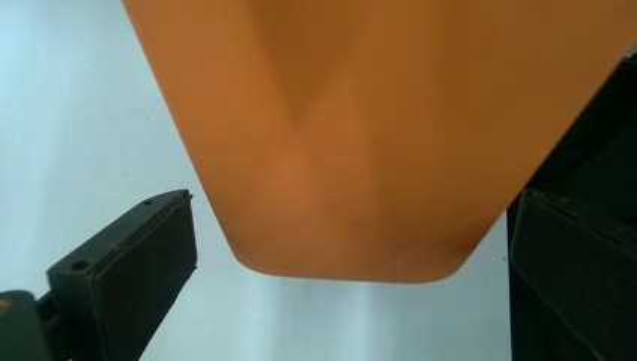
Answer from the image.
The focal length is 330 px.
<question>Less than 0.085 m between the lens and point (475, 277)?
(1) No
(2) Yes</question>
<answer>1</answer>
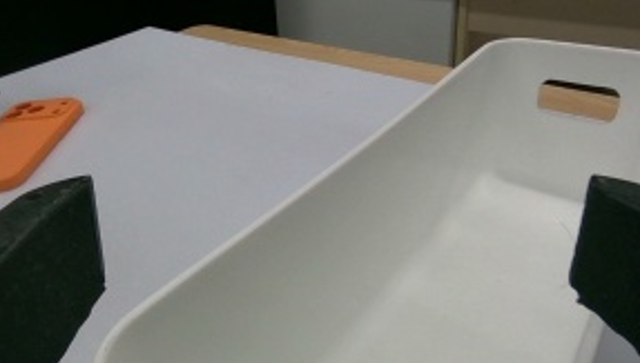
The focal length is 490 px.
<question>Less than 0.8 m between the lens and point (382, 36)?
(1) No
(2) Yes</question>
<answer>1</answer>
